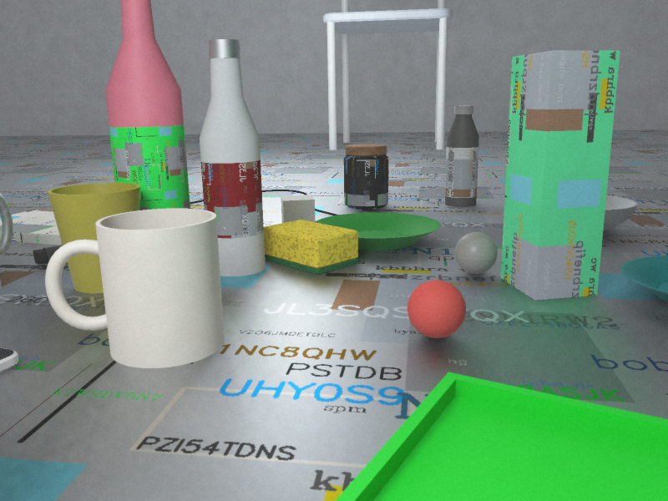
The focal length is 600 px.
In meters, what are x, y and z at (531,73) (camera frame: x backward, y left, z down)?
(-0.506, -0.167, -0.150)

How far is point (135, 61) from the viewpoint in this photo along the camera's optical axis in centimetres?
59.5

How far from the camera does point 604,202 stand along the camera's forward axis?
1.680ft

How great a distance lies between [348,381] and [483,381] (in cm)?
8.5

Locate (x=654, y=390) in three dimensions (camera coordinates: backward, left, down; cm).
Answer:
(-36.1, -19.3, 8.4)

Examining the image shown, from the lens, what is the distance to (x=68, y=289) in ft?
1.901

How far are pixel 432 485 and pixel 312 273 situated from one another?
361 mm

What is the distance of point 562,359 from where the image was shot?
40.6 cm

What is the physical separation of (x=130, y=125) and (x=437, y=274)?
1.124 ft

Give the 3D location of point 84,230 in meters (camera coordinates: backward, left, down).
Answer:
(-0.543, 0.225, -0.019)

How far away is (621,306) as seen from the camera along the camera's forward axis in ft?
1.657

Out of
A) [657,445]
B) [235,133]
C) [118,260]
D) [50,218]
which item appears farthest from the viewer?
[50,218]

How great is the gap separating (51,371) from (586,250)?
433mm

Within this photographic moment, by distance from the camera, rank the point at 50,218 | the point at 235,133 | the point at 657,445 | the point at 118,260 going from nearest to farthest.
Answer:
the point at 657,445 < the point at 118,260 < the point at 235,133 < the point at 50,218

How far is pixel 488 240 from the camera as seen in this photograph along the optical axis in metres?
0.590

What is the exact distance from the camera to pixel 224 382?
0.381 meters

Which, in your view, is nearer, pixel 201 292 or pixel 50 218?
pixel 201 292

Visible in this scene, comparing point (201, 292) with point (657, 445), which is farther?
point (201, 292)

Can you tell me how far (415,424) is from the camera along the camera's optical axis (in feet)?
0.989

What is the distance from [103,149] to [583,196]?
2.171 m

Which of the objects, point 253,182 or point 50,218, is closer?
point 253,182

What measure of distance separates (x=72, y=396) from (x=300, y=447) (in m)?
0.155

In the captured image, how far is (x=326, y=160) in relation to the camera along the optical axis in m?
1.770
